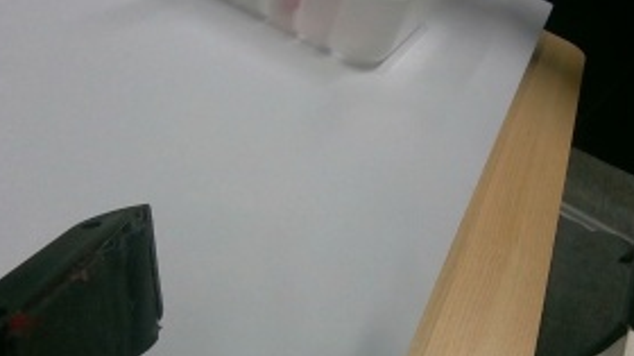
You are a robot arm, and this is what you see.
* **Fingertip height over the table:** 8 centimetres
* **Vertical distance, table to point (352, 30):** 2 centimetres
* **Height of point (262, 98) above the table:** 0 centimetres
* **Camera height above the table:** 16 centimetres
